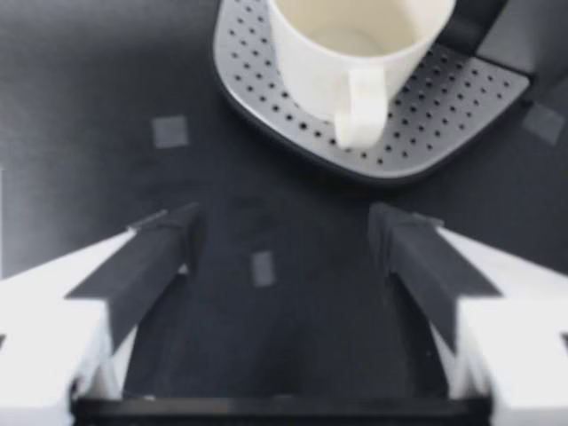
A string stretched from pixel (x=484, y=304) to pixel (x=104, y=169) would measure three hundred one millimetres.
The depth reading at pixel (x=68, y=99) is three hundred forty-six millimetres.
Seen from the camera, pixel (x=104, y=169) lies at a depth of three hundred thirty-seven millimetres.
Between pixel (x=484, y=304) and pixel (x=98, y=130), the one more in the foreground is pixel (x=484, y=304).
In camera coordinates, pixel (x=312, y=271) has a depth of three hundred twenty-seven millimetres.
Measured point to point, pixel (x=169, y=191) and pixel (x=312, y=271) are ninety-seven millimetres apart.
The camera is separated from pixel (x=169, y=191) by three hundred thirty-five millimetres.
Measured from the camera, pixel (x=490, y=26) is two hundred ninety-four millimetres away.
